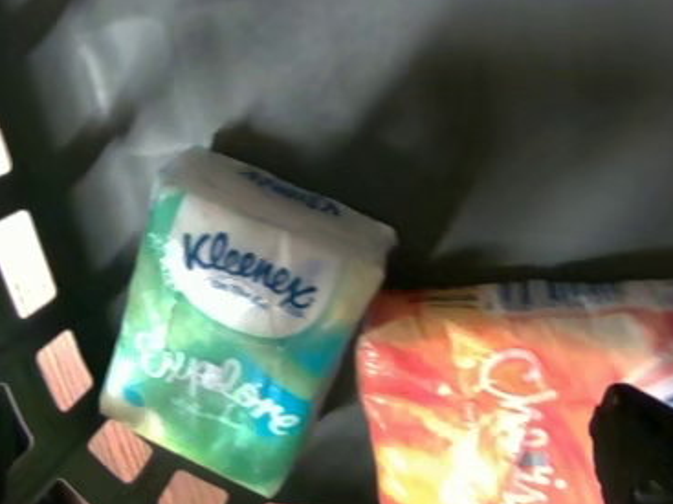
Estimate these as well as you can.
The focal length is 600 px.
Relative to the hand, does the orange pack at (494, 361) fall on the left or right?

Right

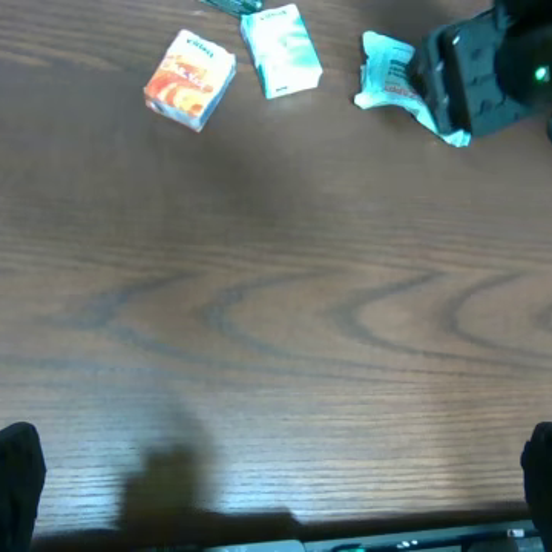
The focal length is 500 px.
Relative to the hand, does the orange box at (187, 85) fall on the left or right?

Left

